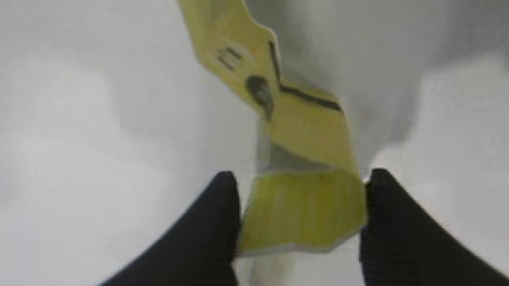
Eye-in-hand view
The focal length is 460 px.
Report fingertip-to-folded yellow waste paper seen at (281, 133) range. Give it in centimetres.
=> 1.6 centimetres
